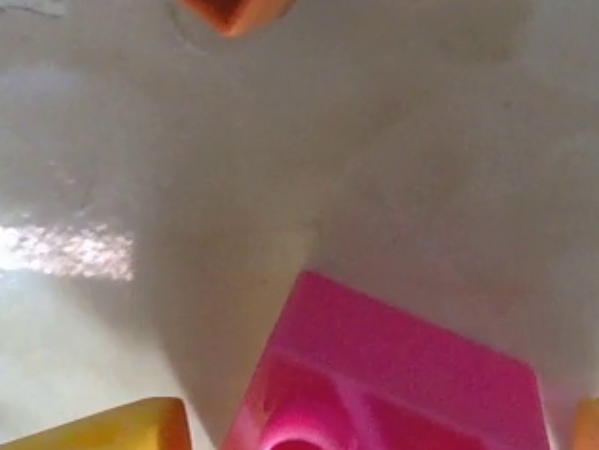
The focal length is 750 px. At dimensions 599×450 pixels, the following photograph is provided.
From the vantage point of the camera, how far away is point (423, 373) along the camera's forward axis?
3.25 inches

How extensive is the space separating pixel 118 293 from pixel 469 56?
0.052 metres

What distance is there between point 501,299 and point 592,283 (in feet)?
0.035

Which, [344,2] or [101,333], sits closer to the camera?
[344,2]

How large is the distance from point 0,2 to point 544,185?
0.066 metres

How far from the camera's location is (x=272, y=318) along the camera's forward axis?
9.5cm

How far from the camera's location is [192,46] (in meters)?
0.085

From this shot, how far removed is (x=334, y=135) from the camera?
8.5cm

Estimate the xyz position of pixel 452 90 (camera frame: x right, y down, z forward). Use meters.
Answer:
(0.017, -0.015, 0.081)

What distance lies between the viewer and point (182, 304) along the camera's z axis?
9.6 centimetres

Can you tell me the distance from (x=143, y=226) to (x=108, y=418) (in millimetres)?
22

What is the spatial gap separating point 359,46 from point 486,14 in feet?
0.047

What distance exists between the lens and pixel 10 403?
107 mm

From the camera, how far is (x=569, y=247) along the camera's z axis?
84 mm

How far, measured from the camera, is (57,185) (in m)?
0.094

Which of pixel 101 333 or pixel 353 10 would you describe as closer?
pixel 353 10

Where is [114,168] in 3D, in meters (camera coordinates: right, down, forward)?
(-0.022, -0.007, 0.092)

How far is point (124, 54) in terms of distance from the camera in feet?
0.284

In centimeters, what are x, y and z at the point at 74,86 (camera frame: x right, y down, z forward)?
(-2.6, -1.6, 8.9)
